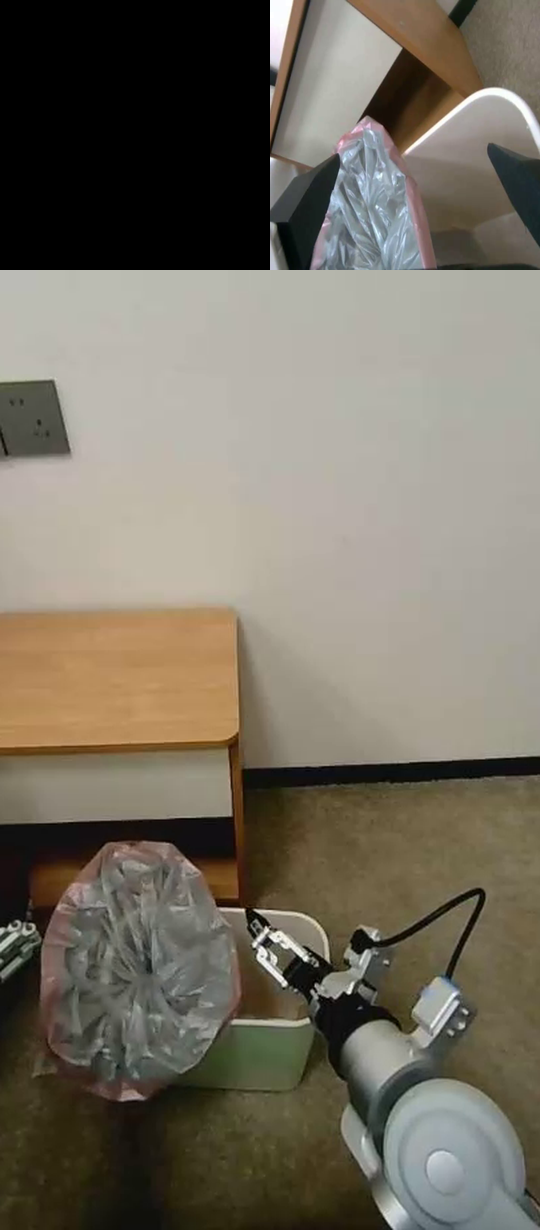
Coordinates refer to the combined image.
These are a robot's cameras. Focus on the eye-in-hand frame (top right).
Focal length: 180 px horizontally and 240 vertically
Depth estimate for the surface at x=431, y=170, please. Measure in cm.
25.7

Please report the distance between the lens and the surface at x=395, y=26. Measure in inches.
12.0

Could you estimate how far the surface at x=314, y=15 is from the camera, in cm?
26.6

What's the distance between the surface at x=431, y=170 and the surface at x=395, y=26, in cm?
18.6

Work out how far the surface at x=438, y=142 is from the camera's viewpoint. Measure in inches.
8.5

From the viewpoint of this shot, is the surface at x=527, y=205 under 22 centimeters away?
Yes

